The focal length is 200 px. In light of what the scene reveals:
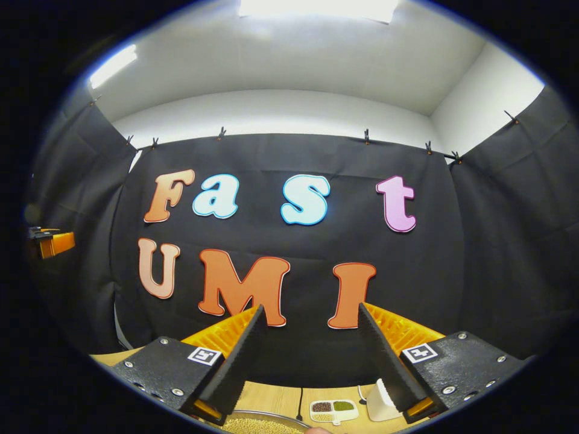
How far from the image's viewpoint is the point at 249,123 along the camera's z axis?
1516mm

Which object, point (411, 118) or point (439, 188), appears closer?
point (439, 188)

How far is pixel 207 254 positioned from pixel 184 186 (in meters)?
0.359

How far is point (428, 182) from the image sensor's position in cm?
63.4

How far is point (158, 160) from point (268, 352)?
1117mm

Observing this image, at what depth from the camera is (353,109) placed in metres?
1.519

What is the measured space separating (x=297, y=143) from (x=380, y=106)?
150.0 centimetres

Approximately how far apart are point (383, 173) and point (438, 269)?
1.541 ft

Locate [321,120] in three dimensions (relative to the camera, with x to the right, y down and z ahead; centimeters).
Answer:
(25.9, -96.4, 148.2)

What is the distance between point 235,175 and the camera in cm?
73.5

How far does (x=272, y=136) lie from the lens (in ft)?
2.654

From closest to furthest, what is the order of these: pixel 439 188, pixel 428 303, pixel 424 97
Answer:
1. pixel 428 303
2. pixel 439 188
3. pixel 424 97

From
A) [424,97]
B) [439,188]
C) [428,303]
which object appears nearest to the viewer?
[428,303]

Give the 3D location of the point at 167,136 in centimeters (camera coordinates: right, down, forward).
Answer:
(-129.9, -94.6, 155.6)

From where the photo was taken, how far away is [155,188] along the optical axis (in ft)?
2.461

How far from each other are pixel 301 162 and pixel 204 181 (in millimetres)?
411

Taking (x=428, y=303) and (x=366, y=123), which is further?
(x=366, y=123)

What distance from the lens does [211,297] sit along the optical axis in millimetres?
576

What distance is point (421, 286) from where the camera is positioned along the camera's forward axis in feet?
1.694

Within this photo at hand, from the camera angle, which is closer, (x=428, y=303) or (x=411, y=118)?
(x=428, y=303)

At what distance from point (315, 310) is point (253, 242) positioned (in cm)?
32.4

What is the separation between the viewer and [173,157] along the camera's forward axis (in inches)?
32.25

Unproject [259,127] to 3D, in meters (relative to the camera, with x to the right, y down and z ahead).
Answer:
(-0.274, -0.871, 1.491)
